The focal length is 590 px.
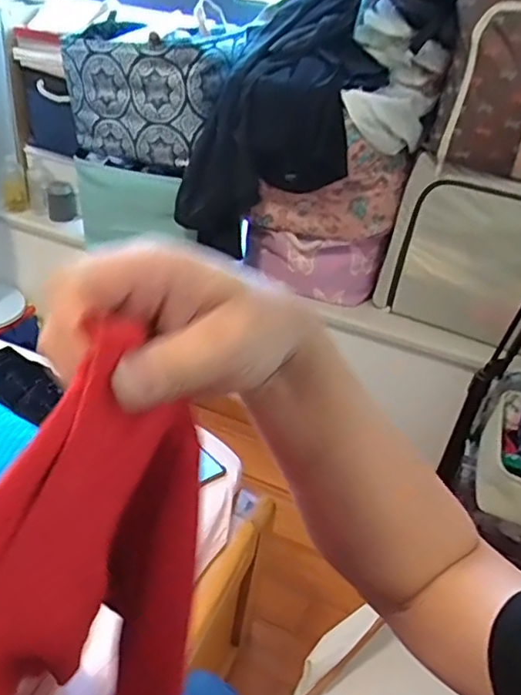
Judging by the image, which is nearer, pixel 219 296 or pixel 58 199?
pixel 219 296

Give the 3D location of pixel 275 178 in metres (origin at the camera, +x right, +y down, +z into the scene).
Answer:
(0.030, -0.381, 1.421)

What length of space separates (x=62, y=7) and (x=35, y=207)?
1.832 ft

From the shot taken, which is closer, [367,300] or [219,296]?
[219,296]

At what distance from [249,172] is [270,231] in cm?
16.8

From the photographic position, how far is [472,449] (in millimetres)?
1401

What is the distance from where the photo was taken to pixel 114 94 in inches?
57.35

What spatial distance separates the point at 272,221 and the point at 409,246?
0.342 meters

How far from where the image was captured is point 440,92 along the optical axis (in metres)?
1.382

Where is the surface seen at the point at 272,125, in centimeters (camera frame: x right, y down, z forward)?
(2.1, -46.7, 134.0)

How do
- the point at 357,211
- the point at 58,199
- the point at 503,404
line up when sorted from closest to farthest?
the point at 503,404
the point at 357,211
the point at 58,199

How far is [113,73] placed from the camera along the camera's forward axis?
1427 mm

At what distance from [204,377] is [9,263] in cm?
180.9

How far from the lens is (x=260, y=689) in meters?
1.143

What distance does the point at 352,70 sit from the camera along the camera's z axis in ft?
4.533

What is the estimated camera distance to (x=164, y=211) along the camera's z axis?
1502 millimetres

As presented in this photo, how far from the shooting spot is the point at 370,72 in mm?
1376

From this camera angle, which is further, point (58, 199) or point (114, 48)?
point (58, 199)

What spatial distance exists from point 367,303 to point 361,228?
0.685 ft

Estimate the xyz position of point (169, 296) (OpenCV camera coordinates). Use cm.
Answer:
(-3.8, -2.0, 24.5)

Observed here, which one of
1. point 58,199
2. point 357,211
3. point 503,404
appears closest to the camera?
point 503,404

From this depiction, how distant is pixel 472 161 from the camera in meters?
1.386

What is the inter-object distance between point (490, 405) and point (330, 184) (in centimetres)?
62.6
